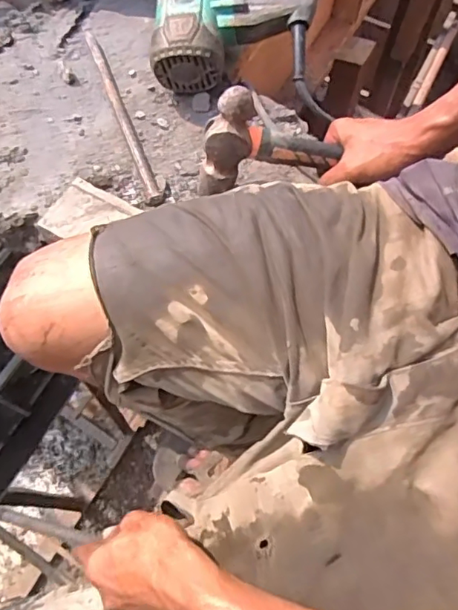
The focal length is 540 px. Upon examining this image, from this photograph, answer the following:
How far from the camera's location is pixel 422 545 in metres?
0.368

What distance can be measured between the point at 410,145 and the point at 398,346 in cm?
22.0

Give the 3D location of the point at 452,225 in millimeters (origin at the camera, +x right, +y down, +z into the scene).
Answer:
(154, -56, 383)

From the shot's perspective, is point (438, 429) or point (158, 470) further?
point (158, 470)

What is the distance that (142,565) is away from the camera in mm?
418

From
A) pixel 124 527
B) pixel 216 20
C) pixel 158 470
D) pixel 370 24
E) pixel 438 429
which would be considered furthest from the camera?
pixel 370 24

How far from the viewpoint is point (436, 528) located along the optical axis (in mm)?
363

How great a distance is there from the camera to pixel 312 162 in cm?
53.3

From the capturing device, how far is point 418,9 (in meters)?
1.433

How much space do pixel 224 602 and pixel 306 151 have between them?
382 millimetres

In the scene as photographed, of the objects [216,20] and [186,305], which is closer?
[186,305]

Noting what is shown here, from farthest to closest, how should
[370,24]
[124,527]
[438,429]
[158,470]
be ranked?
[370,24] → [158,470] → [124,527] → [438,429]

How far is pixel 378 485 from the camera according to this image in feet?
1.210

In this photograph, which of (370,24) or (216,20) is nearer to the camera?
(216,20)

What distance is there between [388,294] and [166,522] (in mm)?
244

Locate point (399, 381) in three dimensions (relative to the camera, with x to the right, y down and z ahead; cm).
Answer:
(10.7, 4.7, 36.1)

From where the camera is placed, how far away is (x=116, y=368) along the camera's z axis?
0.447 meters

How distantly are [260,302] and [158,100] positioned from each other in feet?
1.105

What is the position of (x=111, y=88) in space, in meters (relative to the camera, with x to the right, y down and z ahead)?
(-0.138, -0.255, 0.609)

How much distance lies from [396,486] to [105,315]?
23.4 cm

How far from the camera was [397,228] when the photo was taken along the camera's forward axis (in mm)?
405

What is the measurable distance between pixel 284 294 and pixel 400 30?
1345 mm

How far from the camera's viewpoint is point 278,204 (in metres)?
0.429
